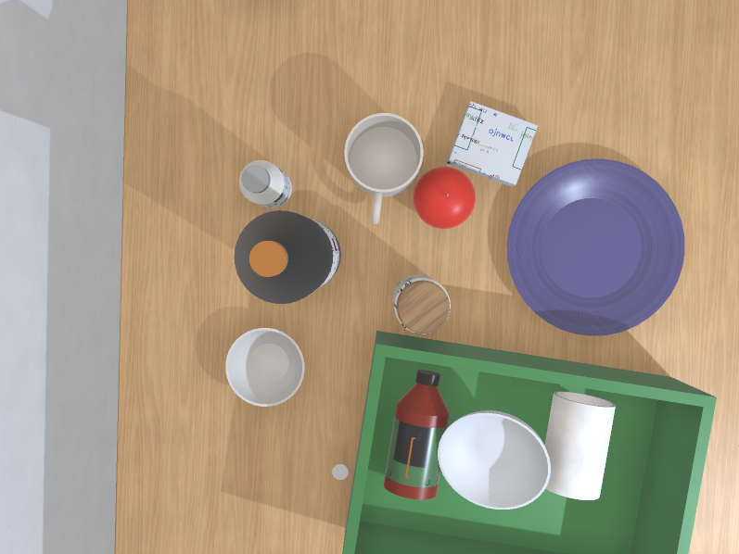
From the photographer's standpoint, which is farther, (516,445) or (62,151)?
(62,151)

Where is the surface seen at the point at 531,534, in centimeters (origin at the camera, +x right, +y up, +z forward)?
(20.9, -33.1, 89.0)

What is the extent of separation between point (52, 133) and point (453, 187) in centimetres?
58.0

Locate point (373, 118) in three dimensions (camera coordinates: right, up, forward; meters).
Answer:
(0.004, 0.184, 0.799)

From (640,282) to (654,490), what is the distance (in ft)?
0.84

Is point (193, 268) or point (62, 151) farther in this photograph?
point (62, 151)

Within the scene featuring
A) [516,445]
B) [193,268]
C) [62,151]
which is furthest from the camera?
[62,151]

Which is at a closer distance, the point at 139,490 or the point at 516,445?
the point at 516,445

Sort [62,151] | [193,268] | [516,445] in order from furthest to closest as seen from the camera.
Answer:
[62,151]
[193,268]
[516,445]

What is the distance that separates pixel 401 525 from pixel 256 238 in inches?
18.69

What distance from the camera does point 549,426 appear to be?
0.81m

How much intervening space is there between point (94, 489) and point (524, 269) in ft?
2.69

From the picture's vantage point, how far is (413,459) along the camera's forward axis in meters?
0.82

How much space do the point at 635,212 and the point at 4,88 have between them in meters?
0.80

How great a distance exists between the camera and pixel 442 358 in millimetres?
764

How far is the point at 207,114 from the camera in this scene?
0.88m

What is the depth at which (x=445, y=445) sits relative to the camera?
0.83m

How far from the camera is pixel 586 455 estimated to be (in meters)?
0.78

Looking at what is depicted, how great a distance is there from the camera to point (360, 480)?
77.1cm

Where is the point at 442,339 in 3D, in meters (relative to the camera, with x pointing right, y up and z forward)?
(0.094, -0.080, 0.883)

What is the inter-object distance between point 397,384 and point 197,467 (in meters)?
0.28

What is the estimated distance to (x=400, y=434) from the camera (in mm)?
830

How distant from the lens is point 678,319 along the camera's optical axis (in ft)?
2.88
